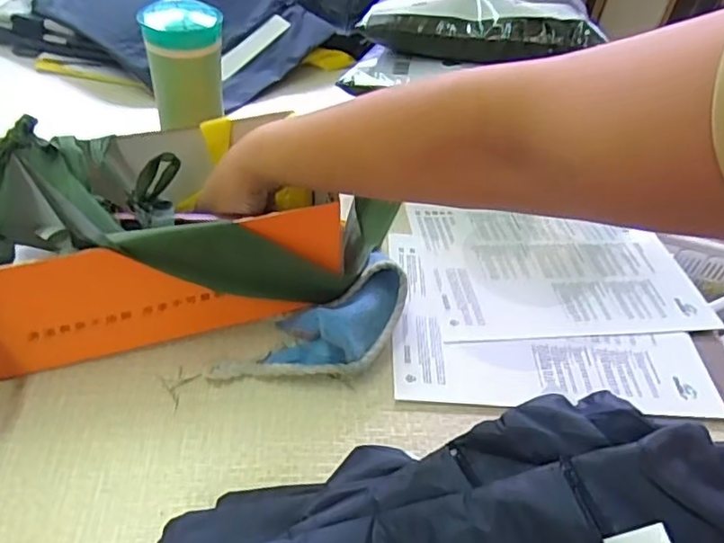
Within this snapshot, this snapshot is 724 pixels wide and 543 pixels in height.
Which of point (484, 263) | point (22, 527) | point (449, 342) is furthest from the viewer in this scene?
point (484, 263)

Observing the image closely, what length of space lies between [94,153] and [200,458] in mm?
266

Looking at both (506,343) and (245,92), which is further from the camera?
(245,92)

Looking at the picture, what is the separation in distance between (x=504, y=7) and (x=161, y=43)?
398 millimetres

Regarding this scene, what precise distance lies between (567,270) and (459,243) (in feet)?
0.386

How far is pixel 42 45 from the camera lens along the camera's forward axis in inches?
33.63

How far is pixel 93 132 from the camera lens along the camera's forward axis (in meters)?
0.820

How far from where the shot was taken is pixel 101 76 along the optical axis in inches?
32.64

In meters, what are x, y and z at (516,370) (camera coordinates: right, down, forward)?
(0.137, 0.088, 0.536)

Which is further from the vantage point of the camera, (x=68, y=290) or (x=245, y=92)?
(x=245, y=92)

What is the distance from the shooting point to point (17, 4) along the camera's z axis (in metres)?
0.881

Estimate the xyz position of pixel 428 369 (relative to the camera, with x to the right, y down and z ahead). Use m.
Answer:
(0.058, 0.085, 0.527)

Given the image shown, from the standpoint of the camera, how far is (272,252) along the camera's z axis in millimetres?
477

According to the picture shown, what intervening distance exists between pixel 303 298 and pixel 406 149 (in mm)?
191

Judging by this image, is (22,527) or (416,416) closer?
(22,527)

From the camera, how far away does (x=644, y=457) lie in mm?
349

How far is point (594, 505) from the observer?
13.37 inches

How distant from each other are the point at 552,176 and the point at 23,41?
83.9cm

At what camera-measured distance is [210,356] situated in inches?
20.27

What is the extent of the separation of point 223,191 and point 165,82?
196 mm

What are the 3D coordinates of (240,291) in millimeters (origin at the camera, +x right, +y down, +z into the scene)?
(-96, 16, 482)

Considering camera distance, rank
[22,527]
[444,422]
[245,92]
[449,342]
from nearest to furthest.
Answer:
[22,527], [444,422], [449,342], [245,92]

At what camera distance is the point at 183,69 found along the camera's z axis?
59.0 centimetres
